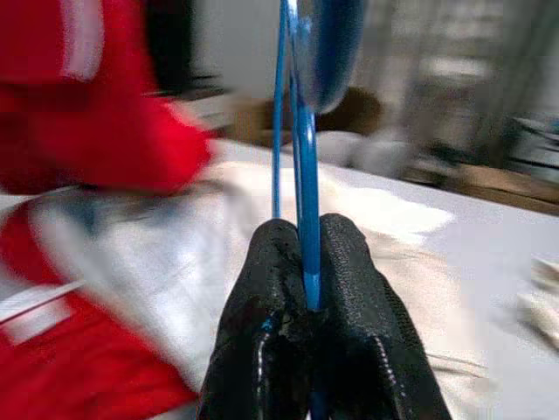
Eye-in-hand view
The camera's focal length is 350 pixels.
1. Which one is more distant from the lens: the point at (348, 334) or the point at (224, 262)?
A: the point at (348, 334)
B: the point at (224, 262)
B: the point at (224, 262)
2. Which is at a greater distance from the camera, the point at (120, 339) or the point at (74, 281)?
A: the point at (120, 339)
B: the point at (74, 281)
B: the point at (74, 281)
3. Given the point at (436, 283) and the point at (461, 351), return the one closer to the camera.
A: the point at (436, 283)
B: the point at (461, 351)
B: the point at (461, 351)
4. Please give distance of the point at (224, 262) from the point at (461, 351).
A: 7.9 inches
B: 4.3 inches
A: 7.9 inches
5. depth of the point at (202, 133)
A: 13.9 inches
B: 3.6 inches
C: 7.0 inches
A: 13.9 inches
